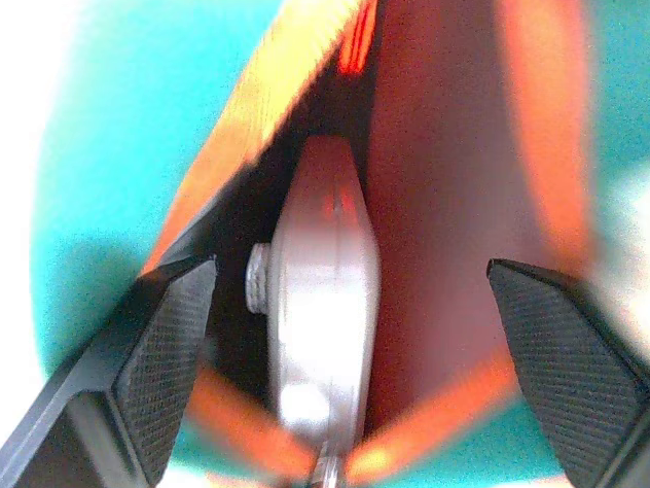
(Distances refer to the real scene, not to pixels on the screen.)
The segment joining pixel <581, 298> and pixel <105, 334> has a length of 8.1 centimeters.
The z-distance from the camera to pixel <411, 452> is 9.7 centimeters.
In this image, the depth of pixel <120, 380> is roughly 5.7 centimeters.
